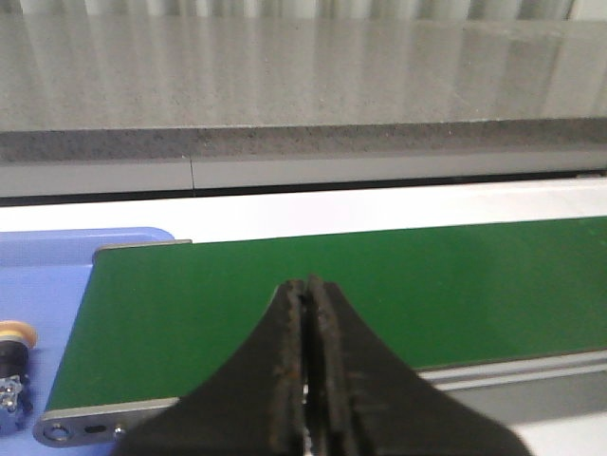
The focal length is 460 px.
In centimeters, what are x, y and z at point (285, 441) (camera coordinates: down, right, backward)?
(2.8, -0.2, -5.5)

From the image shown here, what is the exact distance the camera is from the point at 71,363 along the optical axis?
0.29m

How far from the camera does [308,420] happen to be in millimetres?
94

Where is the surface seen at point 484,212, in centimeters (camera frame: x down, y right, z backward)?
(0.6, 21.5, -55.9)

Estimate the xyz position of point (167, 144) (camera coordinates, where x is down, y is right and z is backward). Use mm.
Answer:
(-72, -158, -539)

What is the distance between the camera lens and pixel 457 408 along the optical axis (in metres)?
0.06

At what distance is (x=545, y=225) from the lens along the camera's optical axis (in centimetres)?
41.6

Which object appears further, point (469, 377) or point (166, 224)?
point (166, 224)

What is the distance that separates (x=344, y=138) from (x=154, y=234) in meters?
0.25

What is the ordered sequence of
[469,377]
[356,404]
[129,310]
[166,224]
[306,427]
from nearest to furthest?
[356,404], [306,427], [469,377], [129,310], [166,224]

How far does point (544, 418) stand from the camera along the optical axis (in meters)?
0.33

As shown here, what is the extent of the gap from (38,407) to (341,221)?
13.18 inches

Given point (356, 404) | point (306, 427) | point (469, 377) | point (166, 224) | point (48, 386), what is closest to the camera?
point (356, 404)

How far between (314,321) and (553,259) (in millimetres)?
342

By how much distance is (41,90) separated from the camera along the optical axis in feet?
1.98

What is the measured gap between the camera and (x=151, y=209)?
0.56 meters

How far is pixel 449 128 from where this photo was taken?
0.58 meters

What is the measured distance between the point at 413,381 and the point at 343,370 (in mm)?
10

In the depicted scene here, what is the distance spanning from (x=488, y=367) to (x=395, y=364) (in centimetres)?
25.8

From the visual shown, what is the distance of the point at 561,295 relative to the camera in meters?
0.34

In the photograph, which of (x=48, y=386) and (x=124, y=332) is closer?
(x=124, y=332)

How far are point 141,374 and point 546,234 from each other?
1.115ft

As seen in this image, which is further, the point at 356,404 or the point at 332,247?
the point at 332,247
